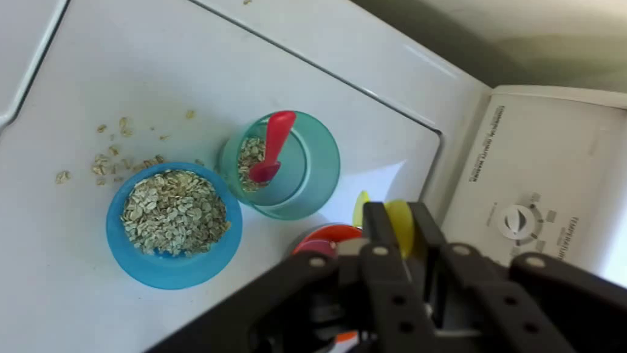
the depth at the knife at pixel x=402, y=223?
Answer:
about 156 millimetres
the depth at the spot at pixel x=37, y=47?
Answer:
about 405 millimetres
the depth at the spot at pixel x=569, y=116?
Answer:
about 479 millimetres
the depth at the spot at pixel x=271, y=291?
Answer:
about 106 millimetres
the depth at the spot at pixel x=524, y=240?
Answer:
about 472 millimetres
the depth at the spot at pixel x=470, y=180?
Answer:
about 559 millimetres
